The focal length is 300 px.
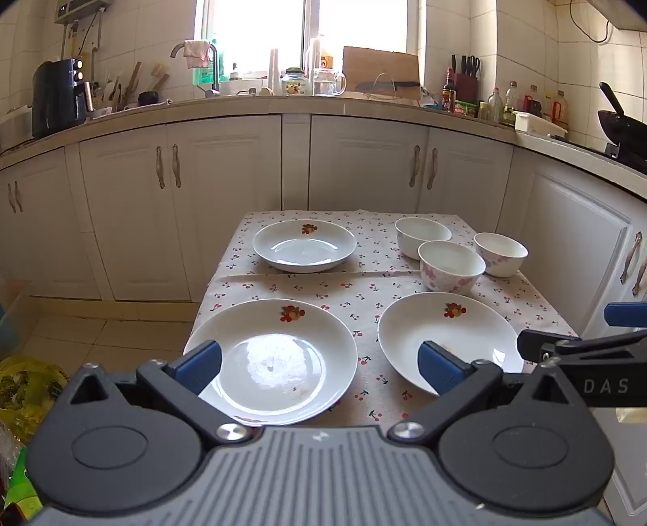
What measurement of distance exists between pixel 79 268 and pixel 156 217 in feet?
1.623

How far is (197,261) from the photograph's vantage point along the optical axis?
1031 mm

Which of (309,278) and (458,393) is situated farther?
(309,278)

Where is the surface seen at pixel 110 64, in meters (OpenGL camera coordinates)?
(-1.048, 1.030, -0.941)

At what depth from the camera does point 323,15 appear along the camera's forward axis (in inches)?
42.58

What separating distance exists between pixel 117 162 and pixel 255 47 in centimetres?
86.2

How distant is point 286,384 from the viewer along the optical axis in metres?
0.294

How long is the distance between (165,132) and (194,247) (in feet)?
1.370

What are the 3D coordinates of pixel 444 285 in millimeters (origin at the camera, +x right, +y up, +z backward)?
(178, -20, -414)

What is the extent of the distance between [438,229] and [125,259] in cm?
107.9

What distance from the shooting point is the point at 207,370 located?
11.6cm

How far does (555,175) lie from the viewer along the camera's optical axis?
713 mm

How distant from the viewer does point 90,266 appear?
0.979 meters

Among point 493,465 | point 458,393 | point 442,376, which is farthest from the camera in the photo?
point 442,376

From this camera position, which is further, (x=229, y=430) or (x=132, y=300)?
(x=132, y=300)

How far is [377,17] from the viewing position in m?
1.093

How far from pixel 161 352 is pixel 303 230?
81.3cm

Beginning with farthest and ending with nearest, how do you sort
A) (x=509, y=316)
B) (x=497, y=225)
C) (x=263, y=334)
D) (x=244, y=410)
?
(x=497, y=225)
(x=509, y=316)
(x=263, y=334)
(x=244, y=410)

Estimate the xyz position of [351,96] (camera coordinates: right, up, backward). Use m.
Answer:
(0.129, 0.757, -1.138)

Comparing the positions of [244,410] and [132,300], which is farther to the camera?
[132,300]

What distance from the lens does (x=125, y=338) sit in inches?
40.90

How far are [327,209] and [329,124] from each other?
0.281m

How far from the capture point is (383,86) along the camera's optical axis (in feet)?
3.650
